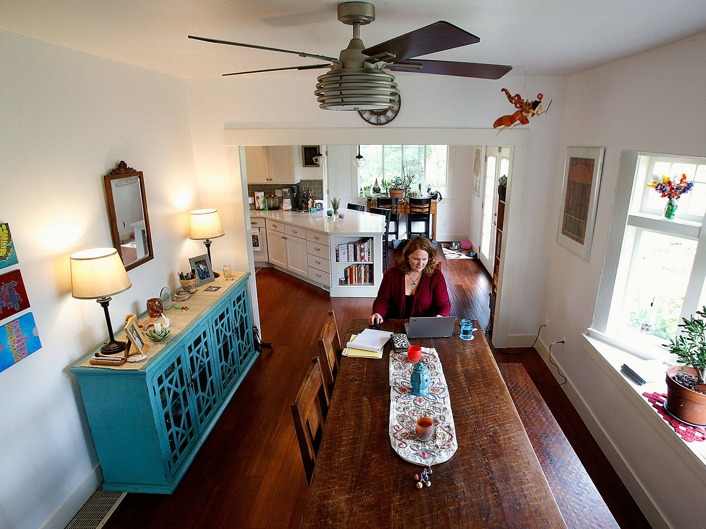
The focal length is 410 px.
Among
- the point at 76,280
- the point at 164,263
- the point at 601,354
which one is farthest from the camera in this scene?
the point at 164,263

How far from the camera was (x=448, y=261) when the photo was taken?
7.45 meters

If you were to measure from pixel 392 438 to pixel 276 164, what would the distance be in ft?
18.7

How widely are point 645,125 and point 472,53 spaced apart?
1170mm

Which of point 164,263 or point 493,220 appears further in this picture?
point 493,220

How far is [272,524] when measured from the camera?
248 cm

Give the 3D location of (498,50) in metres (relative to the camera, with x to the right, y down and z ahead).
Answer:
(0.89, -1.30, 2.44)

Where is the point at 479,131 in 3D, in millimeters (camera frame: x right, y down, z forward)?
(1137, -1192, 3593)

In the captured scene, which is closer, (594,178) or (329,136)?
(594,178)

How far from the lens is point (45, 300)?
7.84 feet

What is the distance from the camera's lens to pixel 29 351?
2.29 meters

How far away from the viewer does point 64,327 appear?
2524 mm

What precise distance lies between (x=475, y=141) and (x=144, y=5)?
2.74 metres

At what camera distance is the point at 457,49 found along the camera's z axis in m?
2.44

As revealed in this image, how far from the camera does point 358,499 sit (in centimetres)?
159

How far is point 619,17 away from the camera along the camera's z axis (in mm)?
1725

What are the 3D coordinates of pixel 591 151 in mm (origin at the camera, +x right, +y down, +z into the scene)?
(1841, -868, 3025)

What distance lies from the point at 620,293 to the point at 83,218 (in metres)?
3.67

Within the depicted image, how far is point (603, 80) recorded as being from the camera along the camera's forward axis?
2892 millimetres

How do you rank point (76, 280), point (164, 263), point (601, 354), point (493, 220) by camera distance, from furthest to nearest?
point (493, 220), point (164, 263), point (601, 354), point (76, 280)

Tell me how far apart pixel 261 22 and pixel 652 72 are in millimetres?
2267

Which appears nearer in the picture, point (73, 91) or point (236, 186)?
point (73, 91)

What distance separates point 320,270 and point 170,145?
2.96 meters
